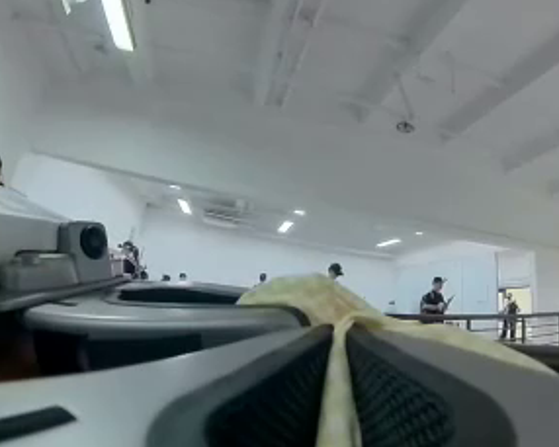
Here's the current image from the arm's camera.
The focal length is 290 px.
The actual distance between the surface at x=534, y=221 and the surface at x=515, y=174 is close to 102 cm.
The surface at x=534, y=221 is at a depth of 408 cm.
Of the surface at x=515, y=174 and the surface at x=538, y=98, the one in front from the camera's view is the surface at x=538, y=98.
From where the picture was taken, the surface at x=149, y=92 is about 348 cm away.
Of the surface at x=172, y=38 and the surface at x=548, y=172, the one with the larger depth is the surface at x=548, y=172.
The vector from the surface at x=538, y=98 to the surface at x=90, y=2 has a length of 538 cm.
